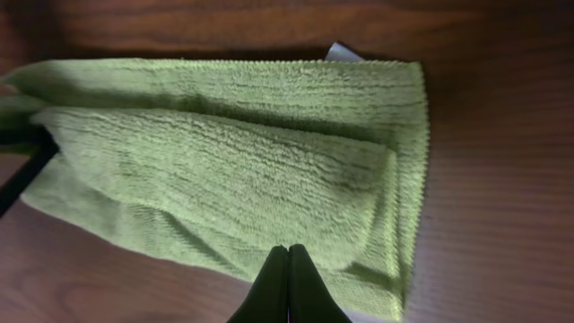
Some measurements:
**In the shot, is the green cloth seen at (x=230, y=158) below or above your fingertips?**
above

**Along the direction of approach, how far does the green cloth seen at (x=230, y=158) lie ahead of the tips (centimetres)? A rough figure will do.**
6 centimetres

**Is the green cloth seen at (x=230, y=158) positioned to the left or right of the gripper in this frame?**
left

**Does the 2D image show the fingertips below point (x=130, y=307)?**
no

